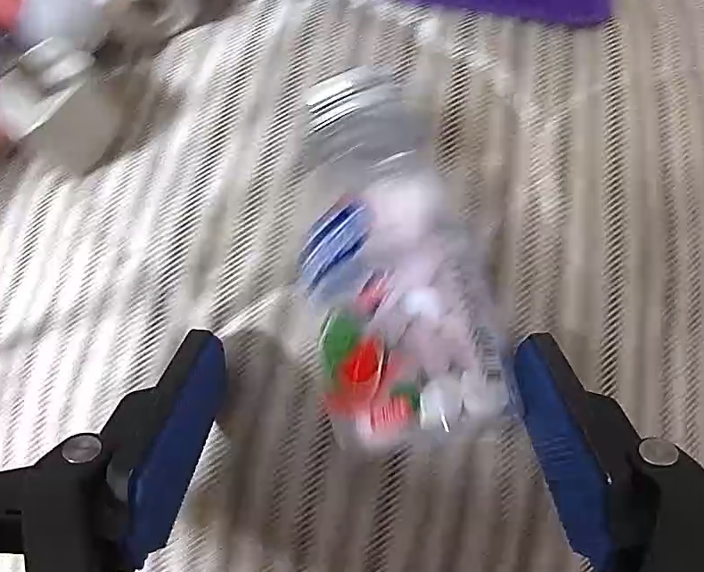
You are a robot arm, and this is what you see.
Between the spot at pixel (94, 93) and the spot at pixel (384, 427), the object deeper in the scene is the spot at pixel (94, 93).
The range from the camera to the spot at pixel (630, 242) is 13.1 centimetres.
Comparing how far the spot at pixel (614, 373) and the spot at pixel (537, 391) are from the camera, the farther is the spot at pixel (614, 373).
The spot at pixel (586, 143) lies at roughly 13.9 centimetres from the camera.
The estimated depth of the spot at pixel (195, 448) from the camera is 9.8 centimetres.
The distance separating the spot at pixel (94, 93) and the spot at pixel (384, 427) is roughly 11.4 centimetres.
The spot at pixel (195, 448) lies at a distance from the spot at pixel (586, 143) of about 12.5 centimetres.
